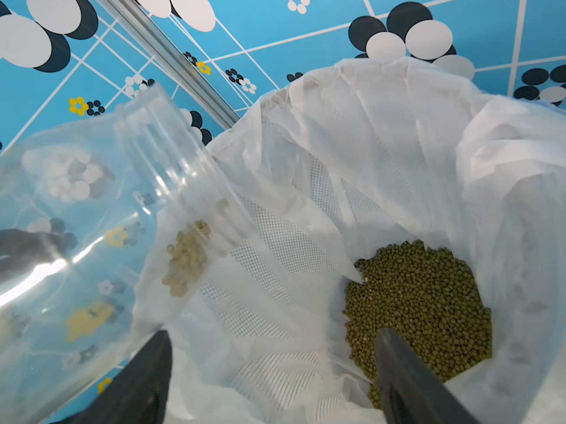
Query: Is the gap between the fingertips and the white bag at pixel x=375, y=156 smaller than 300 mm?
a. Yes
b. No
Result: a. Yes
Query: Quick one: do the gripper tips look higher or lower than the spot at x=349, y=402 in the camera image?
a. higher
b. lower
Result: a. higher
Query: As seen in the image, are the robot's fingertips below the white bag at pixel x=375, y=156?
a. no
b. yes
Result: b. yes
